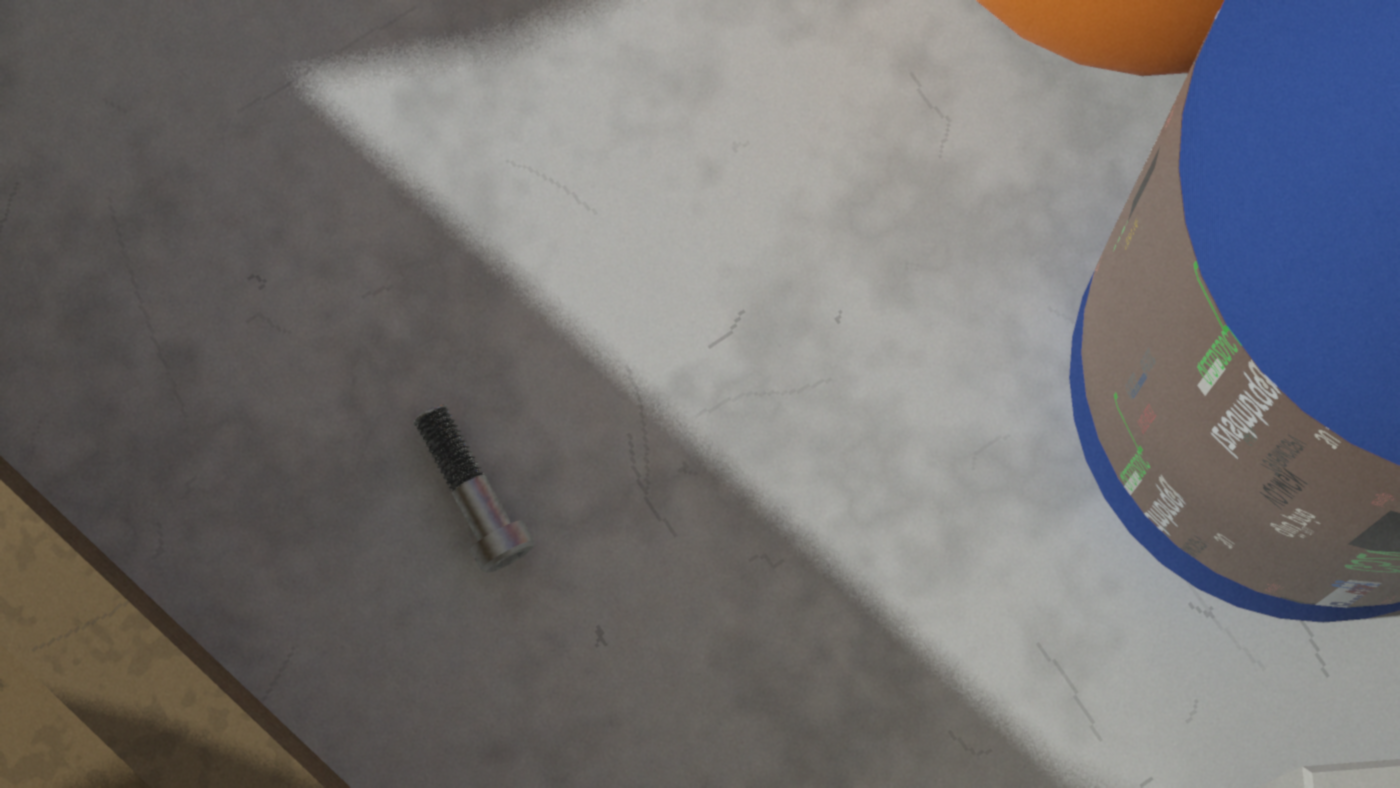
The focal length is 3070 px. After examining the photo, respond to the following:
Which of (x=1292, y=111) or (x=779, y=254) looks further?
(x=779, y=254)

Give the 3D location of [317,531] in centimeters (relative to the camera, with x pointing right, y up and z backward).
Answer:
(-4.9, -1.8, -39.6)

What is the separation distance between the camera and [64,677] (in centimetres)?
31.7

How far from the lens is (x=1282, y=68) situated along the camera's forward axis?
277mm

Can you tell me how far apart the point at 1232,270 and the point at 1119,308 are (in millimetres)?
61

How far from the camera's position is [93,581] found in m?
0.319

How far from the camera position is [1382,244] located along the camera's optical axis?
0.270 meters

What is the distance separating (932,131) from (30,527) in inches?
5.55

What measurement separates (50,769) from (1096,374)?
140 mm

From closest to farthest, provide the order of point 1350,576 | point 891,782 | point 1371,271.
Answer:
point 1371,271 → point 1350,576 → point 891,782

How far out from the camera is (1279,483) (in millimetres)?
325

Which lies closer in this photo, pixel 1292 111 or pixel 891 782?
pixel 1292 111

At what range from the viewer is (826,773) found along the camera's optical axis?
1.276 ft

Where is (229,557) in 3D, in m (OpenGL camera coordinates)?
(-0.061, -0.021, -0.395)

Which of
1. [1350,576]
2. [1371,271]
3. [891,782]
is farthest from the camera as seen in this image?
[891,782]

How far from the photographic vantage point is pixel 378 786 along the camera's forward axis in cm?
38.9

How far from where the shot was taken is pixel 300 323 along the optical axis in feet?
1.317

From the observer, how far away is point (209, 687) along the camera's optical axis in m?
0.317

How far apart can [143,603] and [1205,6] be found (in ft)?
0.468

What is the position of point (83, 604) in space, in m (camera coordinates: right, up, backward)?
(-0.064, -0.022, -0.318)

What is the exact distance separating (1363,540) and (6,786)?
6.74 inches
